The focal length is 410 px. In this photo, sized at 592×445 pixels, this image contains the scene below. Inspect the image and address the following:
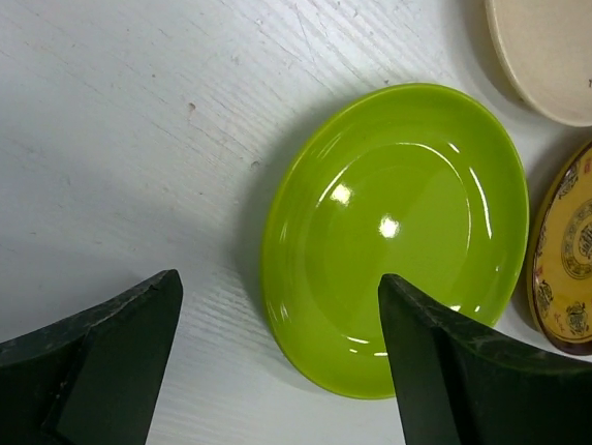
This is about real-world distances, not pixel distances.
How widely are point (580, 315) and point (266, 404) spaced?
22.4 centimetres

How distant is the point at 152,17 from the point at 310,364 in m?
0.156

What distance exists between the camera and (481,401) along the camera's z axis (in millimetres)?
64

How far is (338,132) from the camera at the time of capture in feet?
0.550

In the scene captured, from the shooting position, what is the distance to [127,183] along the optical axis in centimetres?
15.3

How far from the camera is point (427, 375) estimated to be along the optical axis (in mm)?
91

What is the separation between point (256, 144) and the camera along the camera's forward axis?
169 mm

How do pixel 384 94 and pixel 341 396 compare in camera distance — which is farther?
pixel 341 396

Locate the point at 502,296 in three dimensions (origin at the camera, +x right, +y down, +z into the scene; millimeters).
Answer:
(114, 41, 222)

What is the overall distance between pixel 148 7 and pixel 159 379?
0.127m

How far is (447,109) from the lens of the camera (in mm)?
188

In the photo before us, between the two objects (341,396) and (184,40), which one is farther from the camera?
(341,396)

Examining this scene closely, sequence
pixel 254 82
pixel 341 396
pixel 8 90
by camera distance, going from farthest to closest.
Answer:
pixel 341 396, pixel 254 82, pixel 8 90

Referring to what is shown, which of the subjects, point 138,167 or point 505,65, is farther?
point 505,65

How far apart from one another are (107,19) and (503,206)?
0.660 feet

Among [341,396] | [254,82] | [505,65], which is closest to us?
[254,82]

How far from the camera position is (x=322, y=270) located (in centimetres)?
18.8

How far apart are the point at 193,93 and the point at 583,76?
8.54 inches

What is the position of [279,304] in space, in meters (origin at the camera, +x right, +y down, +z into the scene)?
(-0.007, 0.035, 0.173)

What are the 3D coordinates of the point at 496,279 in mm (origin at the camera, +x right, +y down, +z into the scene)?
(111, 32, 224)

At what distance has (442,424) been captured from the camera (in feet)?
0.267

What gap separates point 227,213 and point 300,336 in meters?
0.065

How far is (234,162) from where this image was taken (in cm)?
16.7
